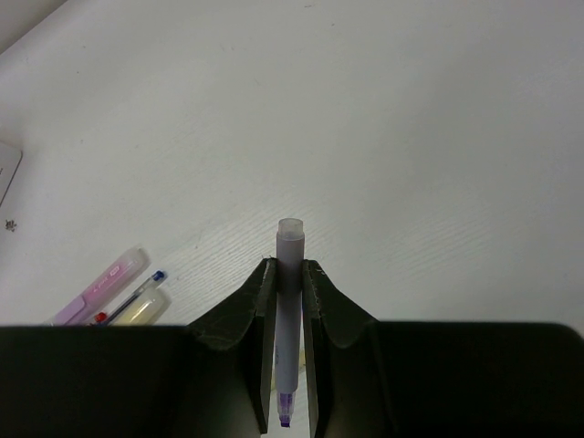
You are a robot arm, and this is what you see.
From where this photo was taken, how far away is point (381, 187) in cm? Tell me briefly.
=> Approximately 30.1 centimetres.
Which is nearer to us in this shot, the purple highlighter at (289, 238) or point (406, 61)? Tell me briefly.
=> Closer: the purple highlighter at (289, 238)
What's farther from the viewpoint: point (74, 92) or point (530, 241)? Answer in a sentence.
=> Point (74, 92) is the farther one.
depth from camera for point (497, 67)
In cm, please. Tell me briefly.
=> 28.9 centimetres, roughly.
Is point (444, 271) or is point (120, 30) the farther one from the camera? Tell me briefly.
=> Point (120, 30), I'd say.
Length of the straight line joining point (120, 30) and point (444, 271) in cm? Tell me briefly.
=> Somewhere around 45.6 centimetres.
